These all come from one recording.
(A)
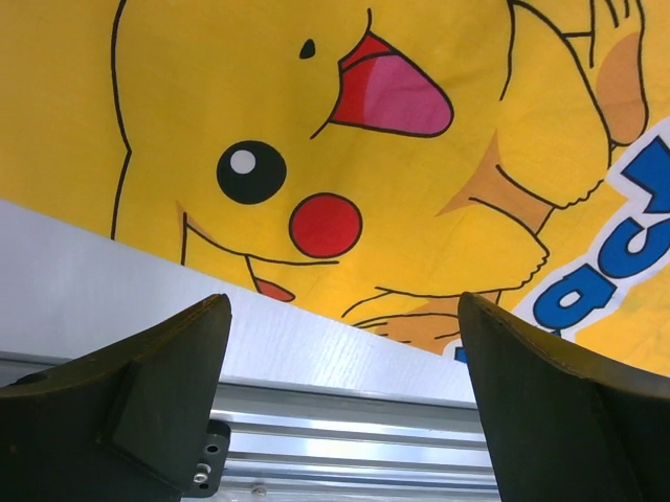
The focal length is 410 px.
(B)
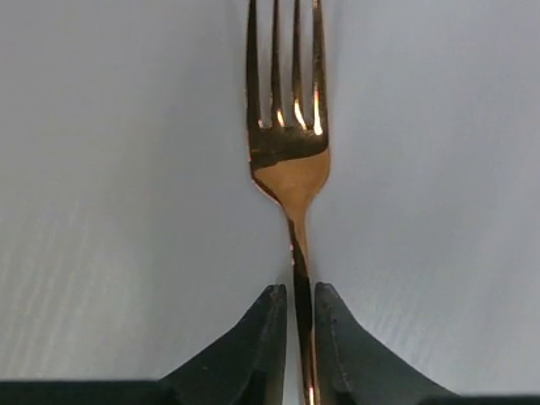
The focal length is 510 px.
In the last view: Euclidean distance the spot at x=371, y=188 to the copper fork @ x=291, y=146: 2.6 centimeters
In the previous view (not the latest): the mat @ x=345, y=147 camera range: 18.0 centimeters
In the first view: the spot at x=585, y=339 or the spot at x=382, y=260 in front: The spot at x=382, y=260
